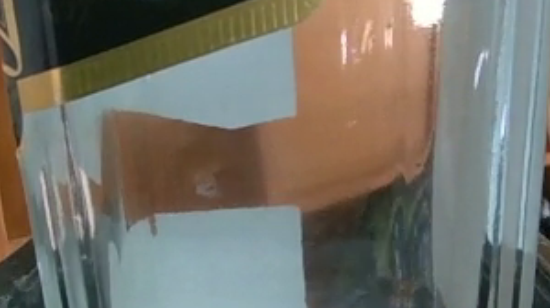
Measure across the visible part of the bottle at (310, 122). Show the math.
Actual size ~ 6.0 cm
Edge pixels: (19, 122), (543, 122)
Size in the image = 543 - 19 = 524 px
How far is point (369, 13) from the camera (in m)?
0.08
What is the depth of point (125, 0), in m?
0.08
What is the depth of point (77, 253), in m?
0.09
